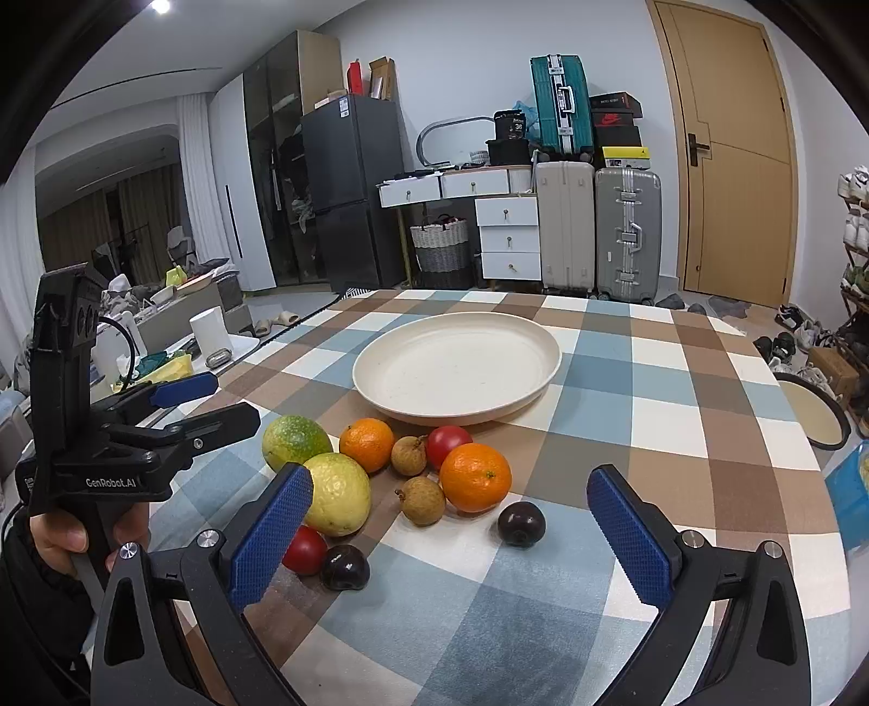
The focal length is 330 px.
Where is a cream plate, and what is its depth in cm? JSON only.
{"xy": [466, 366], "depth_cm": 35.2}
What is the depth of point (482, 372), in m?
0.34
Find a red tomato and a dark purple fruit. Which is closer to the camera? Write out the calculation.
Red tomato: at (441, 440), depth ≈ 22.3 cm
Dark purple fruit: at (520, 523), depth ≈ 16.7 cm
Depths: 16.7 < 22.3
Answer: dark purple fruit
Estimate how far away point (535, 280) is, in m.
1.93
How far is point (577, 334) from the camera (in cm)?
39.5
